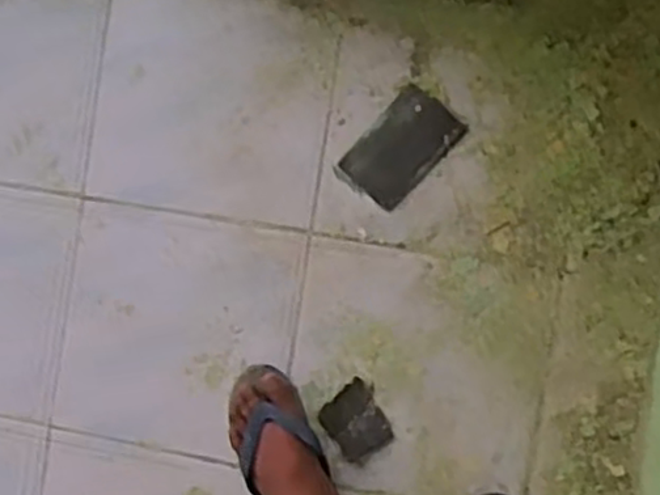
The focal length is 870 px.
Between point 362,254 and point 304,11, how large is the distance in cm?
30.0

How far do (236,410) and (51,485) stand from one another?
26.7cm

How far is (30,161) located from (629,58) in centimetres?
72.3

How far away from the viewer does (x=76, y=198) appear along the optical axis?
1066 millimetres

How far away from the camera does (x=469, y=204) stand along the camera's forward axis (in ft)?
3.376

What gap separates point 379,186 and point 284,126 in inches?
5.35

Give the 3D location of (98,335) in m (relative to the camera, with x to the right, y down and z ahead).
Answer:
(-0.291, 0.111, 1.075)

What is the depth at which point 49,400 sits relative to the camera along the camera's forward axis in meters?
1.079

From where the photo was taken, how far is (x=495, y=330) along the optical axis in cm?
103.4

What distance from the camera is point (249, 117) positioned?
1057mm

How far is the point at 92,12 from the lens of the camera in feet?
3.446

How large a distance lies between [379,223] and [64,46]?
1.464 ft

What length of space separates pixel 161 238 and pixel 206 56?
0.231 meters

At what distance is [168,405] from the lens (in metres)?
1.072

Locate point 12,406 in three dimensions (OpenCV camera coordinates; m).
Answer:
(-0.404, 0.203, 1.082)

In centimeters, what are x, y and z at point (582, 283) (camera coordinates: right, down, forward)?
(29.1, 4.2, 102.2)

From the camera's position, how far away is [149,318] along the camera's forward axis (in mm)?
1078

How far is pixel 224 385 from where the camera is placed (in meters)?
1.065
